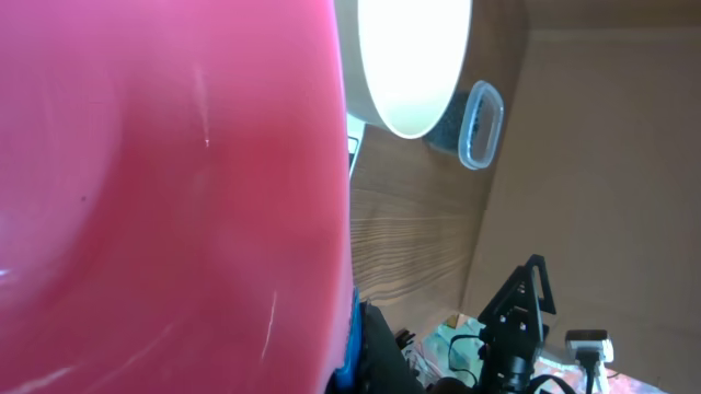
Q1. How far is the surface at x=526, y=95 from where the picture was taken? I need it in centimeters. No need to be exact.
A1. 93 cm

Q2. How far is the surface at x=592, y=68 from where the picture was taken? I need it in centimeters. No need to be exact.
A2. 86 cm

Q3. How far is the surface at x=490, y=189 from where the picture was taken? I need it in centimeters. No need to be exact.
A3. 96 cm

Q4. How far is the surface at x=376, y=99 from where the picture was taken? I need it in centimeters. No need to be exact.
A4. 21 cm

